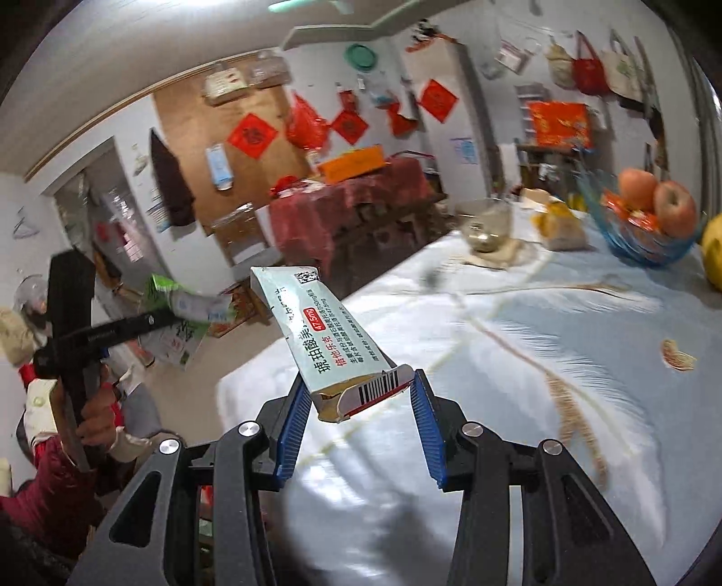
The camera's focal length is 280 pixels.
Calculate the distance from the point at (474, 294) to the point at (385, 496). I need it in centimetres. 27.7 cm.
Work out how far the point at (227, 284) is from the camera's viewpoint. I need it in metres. 2.130 m.
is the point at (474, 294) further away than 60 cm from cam No.
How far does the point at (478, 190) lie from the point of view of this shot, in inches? 86.2 in.
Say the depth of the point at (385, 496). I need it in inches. 6.9 in.
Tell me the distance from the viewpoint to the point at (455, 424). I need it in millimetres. 80 mm.
